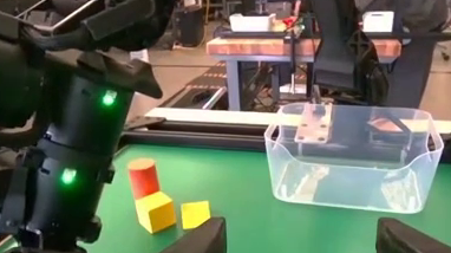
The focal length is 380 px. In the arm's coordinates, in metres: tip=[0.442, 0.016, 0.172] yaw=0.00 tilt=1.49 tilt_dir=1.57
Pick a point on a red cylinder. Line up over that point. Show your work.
Red cylinder: pixel (144, 176)
Where the gripper would land: below the picture
Error right in the picture ≈ -0.150 m
Error up in the picture ≈ 0.281 m
Picture right, in the arm's axes = (cos(yaw), sin(yaw)) = (cos(0.00), sin(0.00)) = (1.000, 0.000)
Picture up, in the arm's axes = (-sin(yaw), cos(yaw)) = (0.000, 1.000)
Move = error right × picture right + error up × picture up = -0.150 × (1.000, 0.000) + 0.281 × (0.000, 1.000) = (-0.150, 0.281) m
New position = tip + move = (0.442, 0.016) + (-0.150, 0.281) = (0.292, 0.297) m
Distance to move = √((-0.150)² + 0.281²) = 0.319 m
Already lined up (within 0.02 m)? 0.319 ≥ 0.02, so no
